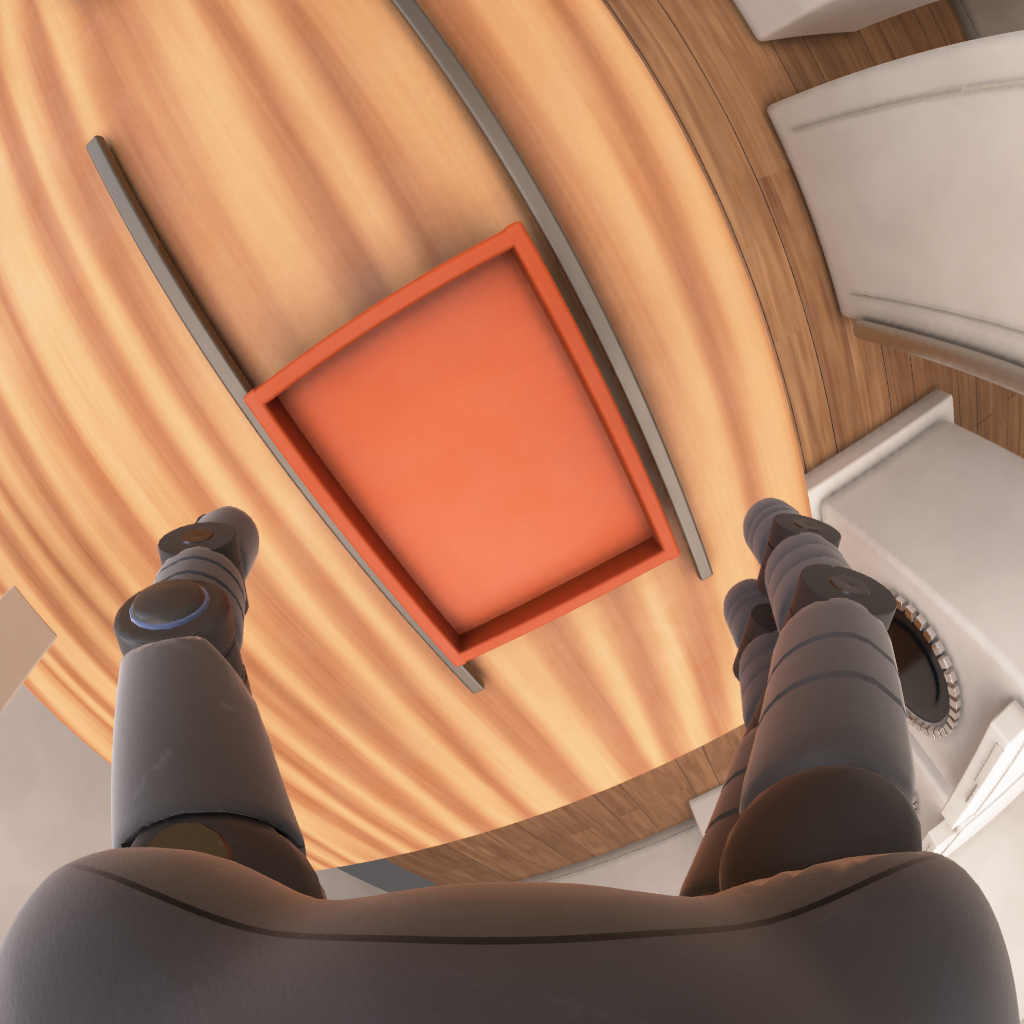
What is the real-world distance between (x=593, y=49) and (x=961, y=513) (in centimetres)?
133.2

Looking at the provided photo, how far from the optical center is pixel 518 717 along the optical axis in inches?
13.95

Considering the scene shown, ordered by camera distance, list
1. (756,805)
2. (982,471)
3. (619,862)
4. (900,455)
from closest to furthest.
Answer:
(756,805) < (982,471) < (900,455) < (619,862)

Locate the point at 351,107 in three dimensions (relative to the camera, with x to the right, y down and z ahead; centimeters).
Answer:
(-7.6, -19.2, 17.0)

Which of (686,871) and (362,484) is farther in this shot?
(686,871)

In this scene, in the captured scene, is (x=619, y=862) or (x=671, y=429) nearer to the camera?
(x=671, y=429)

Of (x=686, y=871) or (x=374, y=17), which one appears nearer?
(x=374, y=17)

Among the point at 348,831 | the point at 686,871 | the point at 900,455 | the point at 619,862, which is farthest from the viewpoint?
the point at 619,862

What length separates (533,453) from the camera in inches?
9.09

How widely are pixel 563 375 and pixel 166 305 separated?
21.0cm

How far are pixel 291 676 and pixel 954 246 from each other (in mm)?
1196

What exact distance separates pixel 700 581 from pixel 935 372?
1.622 metres

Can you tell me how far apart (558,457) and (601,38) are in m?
0.222

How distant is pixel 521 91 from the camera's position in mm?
175

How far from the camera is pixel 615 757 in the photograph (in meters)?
0.396

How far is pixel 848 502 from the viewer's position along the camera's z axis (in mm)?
1154

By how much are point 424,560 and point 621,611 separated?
0.141 m

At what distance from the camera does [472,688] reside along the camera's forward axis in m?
0.318

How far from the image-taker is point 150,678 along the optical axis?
62 millimetres

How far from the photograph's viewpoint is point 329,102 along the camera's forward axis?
167 mm

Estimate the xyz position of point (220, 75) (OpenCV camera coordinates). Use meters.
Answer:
(-0.147, -0.220, 0.147)

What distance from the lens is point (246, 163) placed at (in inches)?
6.85

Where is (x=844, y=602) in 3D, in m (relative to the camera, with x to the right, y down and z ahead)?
(0.062, 0.017, 0.076)
